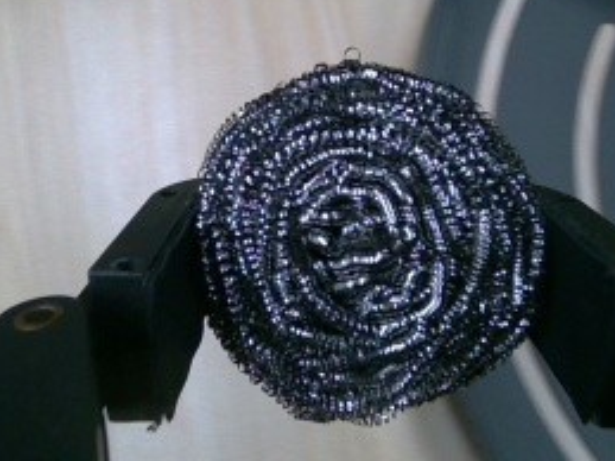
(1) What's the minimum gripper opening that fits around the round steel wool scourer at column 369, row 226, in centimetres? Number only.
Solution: 4.7
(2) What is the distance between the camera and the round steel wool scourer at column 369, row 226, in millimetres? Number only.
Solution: 64
